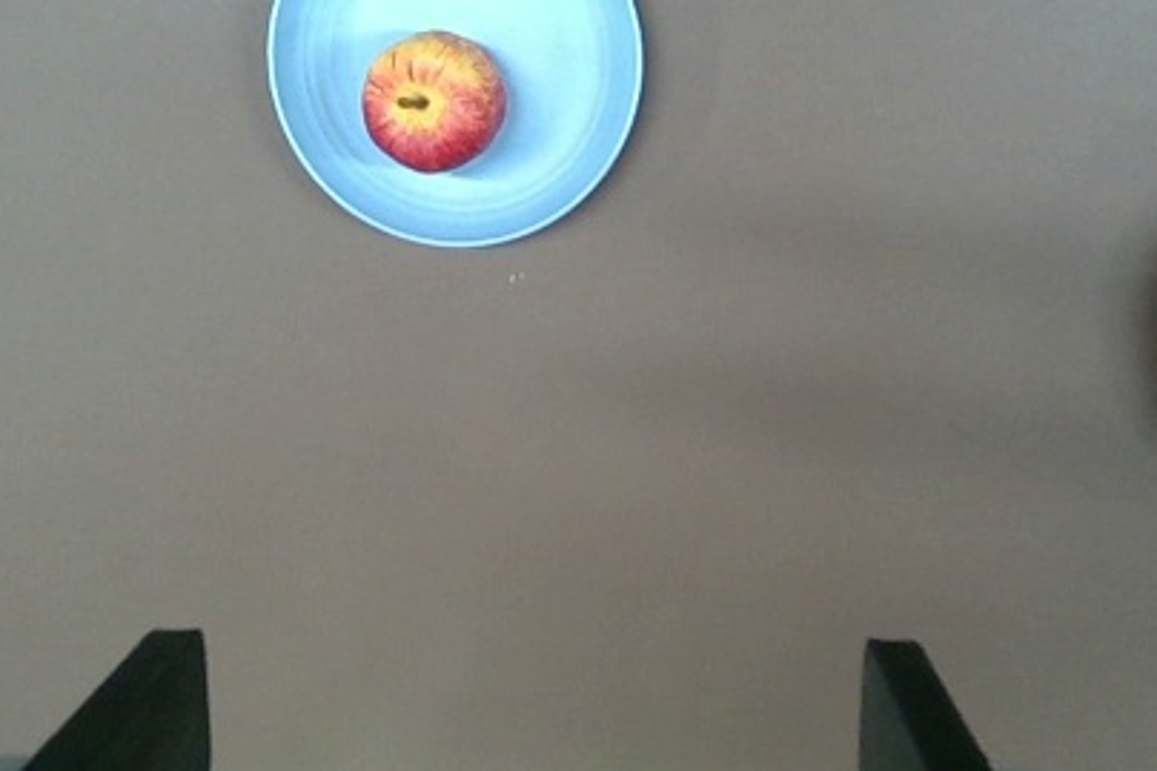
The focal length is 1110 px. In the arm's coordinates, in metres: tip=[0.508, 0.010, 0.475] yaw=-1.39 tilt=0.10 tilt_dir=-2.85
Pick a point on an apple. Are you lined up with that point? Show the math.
Apple: at (436, 98)
Spot straight below the gripper: (579, 234)
Gap right in the image ~ -0.069 m
Gap up in the image ~ 0.080 m
Image right, in the arm's axes = (cos(yaw), sin(yaw)) = (cos(-1.39), sin(-1.39)) = (0.180, -0.984)
Image up, in the arm's axes = (-sin(yaw), cos(yaw)) = (0.984, 0.180)
Move = gap right * image right + gap up * image up = -0.069 * (0.180, -0.984) + 0.080 * (0.984, 0.180) = (0.066, 0.082) m
Target = tip + move = (0.508, 0.010) + (0.066, 0.082) = (0.574, 0.092) m
Distance to move = sqrt(0.066**2 + 0.082**2) = 0.105 m
Lined up (within 0.02 m)? 0.105 >= 0.02, so no
